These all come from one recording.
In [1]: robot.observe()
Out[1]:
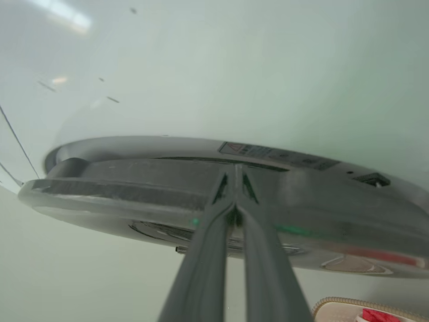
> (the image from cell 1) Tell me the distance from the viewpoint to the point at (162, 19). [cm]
6.7 cm
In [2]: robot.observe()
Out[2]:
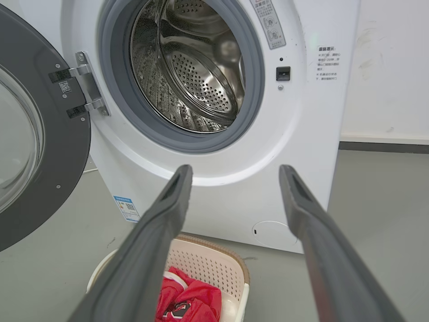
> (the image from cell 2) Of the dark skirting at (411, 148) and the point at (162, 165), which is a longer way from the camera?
the dark skirting at (411, 148)
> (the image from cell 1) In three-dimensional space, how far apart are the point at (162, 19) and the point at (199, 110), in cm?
4.2 cm
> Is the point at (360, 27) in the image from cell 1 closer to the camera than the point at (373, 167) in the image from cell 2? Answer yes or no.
yes
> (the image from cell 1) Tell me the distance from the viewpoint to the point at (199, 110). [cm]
10.3 cm
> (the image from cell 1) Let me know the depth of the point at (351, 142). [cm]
10.7 cm
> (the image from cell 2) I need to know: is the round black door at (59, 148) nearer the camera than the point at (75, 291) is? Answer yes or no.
yes
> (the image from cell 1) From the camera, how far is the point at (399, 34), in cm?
5.7 cm
